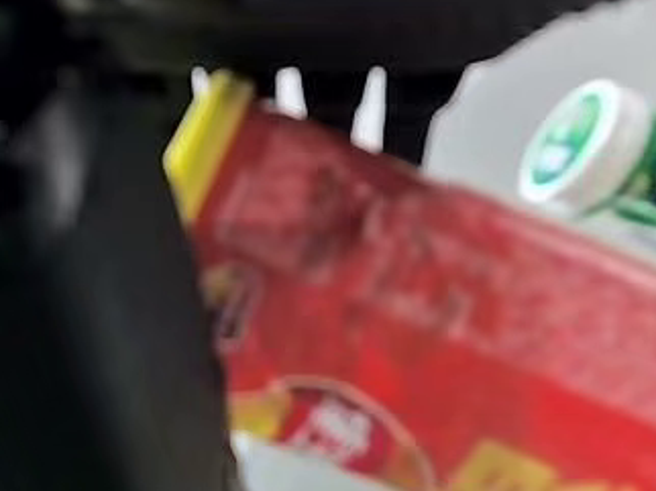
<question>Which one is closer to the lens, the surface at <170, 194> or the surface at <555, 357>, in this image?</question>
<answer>The nearer one is the surface at <170, 194>.</answer>
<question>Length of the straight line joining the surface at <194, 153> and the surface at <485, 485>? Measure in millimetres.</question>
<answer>About 64 millimetres.</answer>
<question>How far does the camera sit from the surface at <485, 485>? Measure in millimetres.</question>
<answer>Somewhere near 91 millimetres.</answer>
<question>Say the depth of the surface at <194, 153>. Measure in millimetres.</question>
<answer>It's roughly 90 millimetres from the lens.</answer>
